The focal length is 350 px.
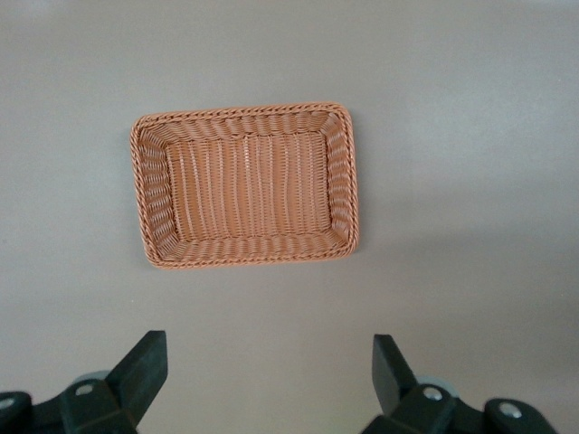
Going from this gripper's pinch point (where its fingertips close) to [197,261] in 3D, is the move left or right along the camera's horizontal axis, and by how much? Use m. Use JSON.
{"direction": "left", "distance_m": 0.142}

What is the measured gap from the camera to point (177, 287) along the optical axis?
63.0 cm

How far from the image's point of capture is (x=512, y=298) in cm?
63.7

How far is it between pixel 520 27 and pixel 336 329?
60.7 centimetres

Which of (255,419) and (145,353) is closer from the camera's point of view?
(145,353)

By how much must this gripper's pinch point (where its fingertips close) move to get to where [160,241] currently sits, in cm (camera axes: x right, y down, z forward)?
(-20.8, -2.8, 41.4)

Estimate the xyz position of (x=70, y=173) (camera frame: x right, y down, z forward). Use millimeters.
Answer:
(-387, -83, 605)

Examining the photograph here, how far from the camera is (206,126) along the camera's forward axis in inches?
21.98

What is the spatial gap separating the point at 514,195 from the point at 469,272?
15.7cm

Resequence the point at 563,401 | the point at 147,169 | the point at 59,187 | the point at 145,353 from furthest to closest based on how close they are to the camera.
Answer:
1. the point at 563,401
2. the point at 59,187
3. the point at 147,169
4. the point at 145,353

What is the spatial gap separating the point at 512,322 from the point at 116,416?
2.392ft

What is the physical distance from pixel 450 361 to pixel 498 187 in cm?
32.9

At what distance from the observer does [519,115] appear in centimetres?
60.1

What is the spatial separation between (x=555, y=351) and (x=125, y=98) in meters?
0.90

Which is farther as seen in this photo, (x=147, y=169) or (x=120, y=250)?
(x=120, y=250)

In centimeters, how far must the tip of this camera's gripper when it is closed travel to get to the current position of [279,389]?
55.1

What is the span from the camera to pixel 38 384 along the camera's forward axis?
0.65m

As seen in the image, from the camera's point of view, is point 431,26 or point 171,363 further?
point 171,363

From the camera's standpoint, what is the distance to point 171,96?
59.2cm

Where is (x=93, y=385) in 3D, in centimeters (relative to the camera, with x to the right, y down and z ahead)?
(-6.1, 5.0, 10.6)

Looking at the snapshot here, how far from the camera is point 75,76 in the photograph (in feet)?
1.93

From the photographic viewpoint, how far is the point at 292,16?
1.902 ft

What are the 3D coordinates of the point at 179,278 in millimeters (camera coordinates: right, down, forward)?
(-202, 104, 628)

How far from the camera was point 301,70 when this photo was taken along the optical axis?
1.934 ft

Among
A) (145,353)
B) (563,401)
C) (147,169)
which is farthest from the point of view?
(563,401)

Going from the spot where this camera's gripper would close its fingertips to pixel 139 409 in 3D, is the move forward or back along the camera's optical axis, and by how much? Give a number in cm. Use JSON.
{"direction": "back", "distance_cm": 4.0}

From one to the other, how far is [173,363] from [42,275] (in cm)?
28.5
